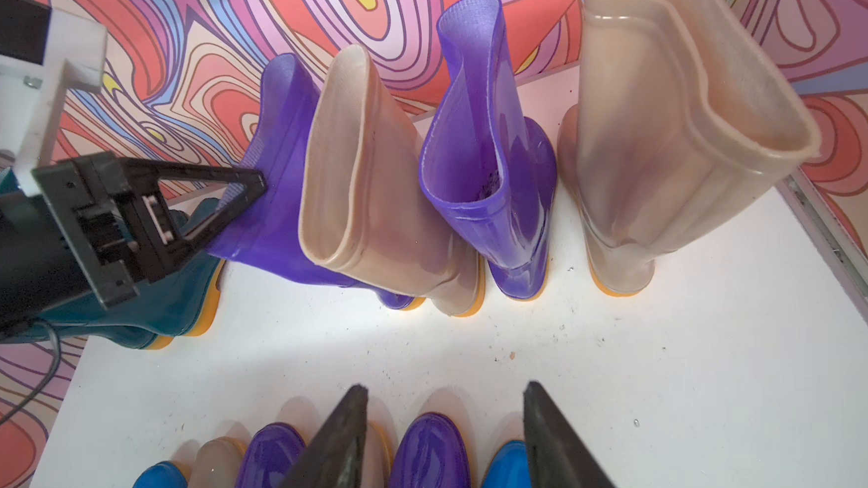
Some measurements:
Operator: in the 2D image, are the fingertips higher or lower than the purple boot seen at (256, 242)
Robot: The fingertips are lower in the 2D image.
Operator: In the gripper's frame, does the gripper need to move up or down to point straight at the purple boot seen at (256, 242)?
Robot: It's down.
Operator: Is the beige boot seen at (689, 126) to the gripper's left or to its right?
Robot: That's right.
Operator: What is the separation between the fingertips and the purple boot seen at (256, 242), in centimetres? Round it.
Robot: I'd put it at 20 centimetres.
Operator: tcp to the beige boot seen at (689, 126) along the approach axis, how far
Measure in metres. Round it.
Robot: 0.10 metres in the pointing direction.
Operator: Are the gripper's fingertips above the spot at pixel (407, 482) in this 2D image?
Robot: Yes.
